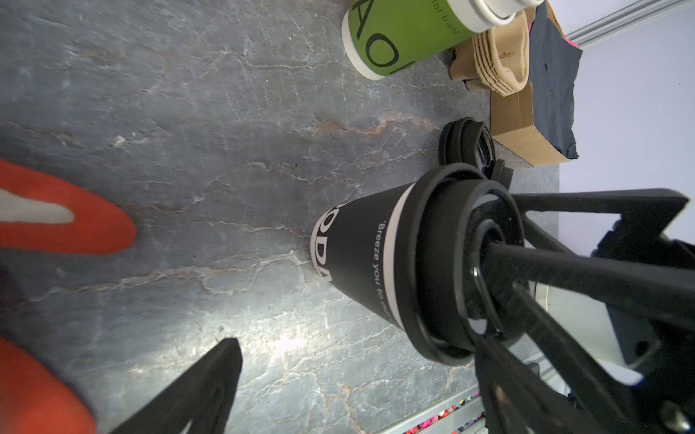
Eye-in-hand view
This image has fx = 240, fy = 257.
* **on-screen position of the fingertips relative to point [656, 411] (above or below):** above
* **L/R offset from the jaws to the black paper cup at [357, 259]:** right: 0.003 metres
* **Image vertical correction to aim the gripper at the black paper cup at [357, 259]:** up
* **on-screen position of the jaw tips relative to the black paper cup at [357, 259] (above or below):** below
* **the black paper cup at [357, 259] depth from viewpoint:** 0.116 metres
